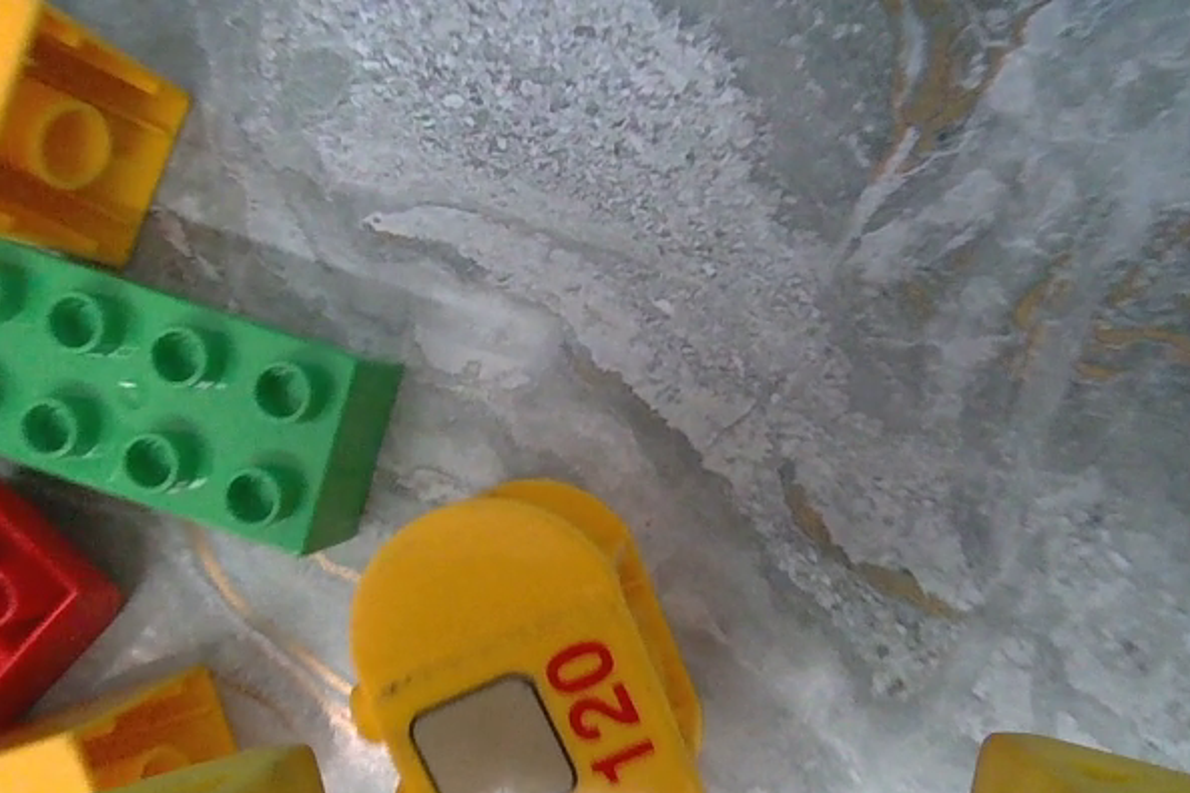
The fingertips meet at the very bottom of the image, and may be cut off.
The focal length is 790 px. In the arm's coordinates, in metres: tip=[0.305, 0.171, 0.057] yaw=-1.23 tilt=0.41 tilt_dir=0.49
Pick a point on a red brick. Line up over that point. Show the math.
Red brick: at (27, 605)
Going straight down, the gripper lands at: (654, 747)
Gap right in the picture ≈ -0.096 m
Gap up in the picture ≈ 0.017 m
Picture right, in the arm's axes = (cos(yaw), sin(yaw)) = (cos(-1.23), sin(-1.23)) = (0.334, -0.942)
Picture up, in the arm's axes = (-sin(yaw), cos(yaw)) = (0.942, 0.334)
Move = gap right × picture right + gap up × picture up = -0.096 × (0.334, -0.942) + 0.017 × (0.942, 0.334) = (-0.016, 0.096) m
Target = tip + move = (0.305, 0.171) + (-0.016, 0.096) = (0.289, 0.267) m
Distance to move = √((-0.016)² + 0.096²) = 0.097 m
Lined up already (within 0.02 m)? 0.097 ≥ 0.02, so no
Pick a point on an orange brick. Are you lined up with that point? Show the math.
Orange brick: at (67, 131)
Going straight down, the gripper lands at: (654, 747)
Gap right in the picture ≈ -0.086 m
Gap up in the picture ≈ 0.088 m
Picture right, in the arm's axes = (cos(yaw), sin(yaw)) = (cos(-1.23), sin(-1.23)) = (0.334, -0.942)
Picture up, in the arm's axes = (-sin(yaw), cos(yaw)) = (0.942, 0.334)
Move = gap right × picture right + gap up × picture up = -0.086 × (0.334, -0.942) + 0.088 × (0.942, 0.334) = (0.054, 0.110) m
Target = tip + move = (0.305, 0.171) + (0.054, 0.110) = (0.359, 0.281) m
Distance to move = √(0.054² + 0.110²) = 0.123 m
Lined up (within 0.02 m)? 0.123 ≥ 0.02, so no
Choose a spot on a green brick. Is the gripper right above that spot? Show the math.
Green brick: at (179, 412)
Going straight down, the gripper lands at: (654, 747)
Gap right in the picture ≈ -0.071 m
Gap up in the picture ≈ 0.046 m
Picture right, in the arm's axes = (cos(yaw), sin(yaw)) = (cos(-1.23), sin(-1.23)) = (0.334, -0.942)
Picture up, in the arm's axes = (-sin(yaw), cos(yaw)) = (0.942, 0.334)
Move = gap right × picture right + gap up × picture up = -0.071 × (0.334, -0.942) + 0.046 × (0.942, 0.334) = (0.020, 0.082) m
Target = tip + move = (0.305, 0.171) + (0.020, 0.082) = (0.325, 0.253) m
Distance to move = √(0.020² + 0.082²) = 0.084 m
Lined up (within 0.02 m)? 0.084 ≥ 0.02, so no
